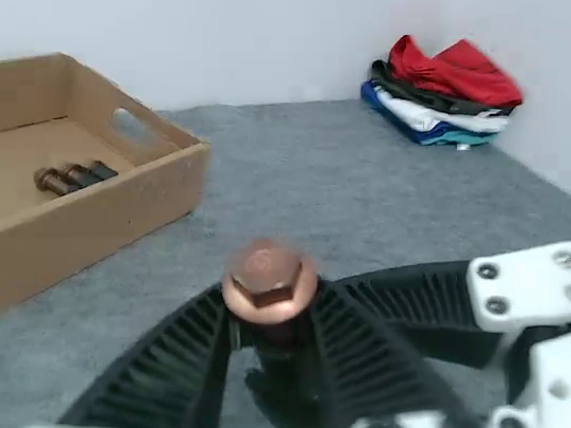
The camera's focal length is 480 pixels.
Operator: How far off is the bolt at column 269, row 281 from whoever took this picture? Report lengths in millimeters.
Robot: Roughly 113 mm
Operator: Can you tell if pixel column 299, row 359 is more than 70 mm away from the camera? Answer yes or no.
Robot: Yes
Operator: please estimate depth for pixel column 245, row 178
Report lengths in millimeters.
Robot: Roughly 483 mm
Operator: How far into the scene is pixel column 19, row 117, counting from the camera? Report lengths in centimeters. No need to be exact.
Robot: Roughly 44 cm
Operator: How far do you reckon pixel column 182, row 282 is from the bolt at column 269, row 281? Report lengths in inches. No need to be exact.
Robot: Roughly 10 in
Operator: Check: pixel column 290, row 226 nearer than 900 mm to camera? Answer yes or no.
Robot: Yes
